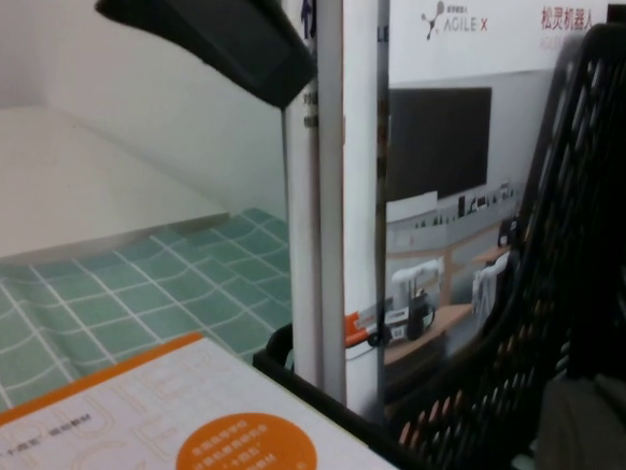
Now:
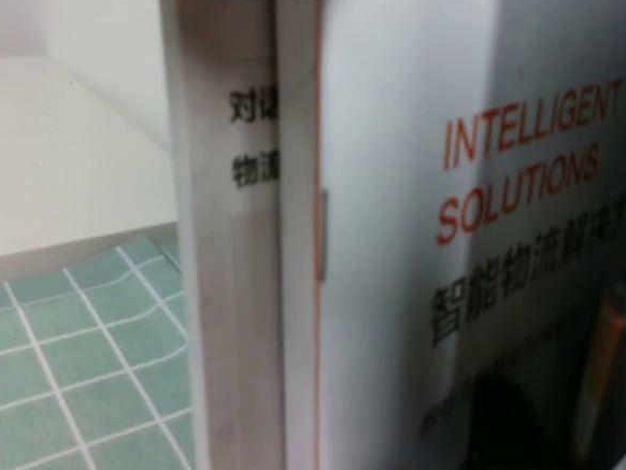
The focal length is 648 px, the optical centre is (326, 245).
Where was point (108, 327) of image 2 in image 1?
[156, 281]
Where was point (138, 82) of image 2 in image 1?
[138, 120]
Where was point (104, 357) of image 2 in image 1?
[159, 297]
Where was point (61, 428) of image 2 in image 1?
[142, 333]
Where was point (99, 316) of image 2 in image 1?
[148, 276]
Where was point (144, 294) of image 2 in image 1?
[177, 262]
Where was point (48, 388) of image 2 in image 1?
[127, 314]
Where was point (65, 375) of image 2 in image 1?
[135, 307]
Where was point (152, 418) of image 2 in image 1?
[200, 327]
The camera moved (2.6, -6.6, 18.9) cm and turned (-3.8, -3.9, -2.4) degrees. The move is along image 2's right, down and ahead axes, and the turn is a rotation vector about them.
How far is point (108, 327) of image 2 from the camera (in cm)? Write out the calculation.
Match in image 1: (156, 281)
Lens distortion: small
With the camera's turn undone = (156, 281) rotated by (3.8, 3.9, 2.4) degrees = (202, 232)
Disparity in y = 232 - 327 = -95 px
Pixels from centre = 232 - 245 = -13 px
Depth = (focal length * move down - pixels from centre * move ahead) / disparity = (648 * (-6.6) - (-13) * 18.9) / (-95) = (-4276.8 - (-245.7)) / (-95) = -4031.1 / (-95) = 42.4 cm
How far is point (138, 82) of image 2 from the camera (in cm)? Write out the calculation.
Match in image 1: (138, 120)
Lens distortion: small
With the camera's turn undone = (138, 120) rotated by (3.8, 3.9, 2.4) degrees = (189, 70)
Disparity in x = 189 - 138 = 51 px
Pixels from centre = 189 - 326 = -137 px
Depth = (focal length * move right - pixels from centre * move ahead) / disparity = (648 * 2.6 - (-137) * 18.9) / 51 = (1684.8 - (-2589.3)) / 51 = 4274.1 / 51 = 83.8 cm
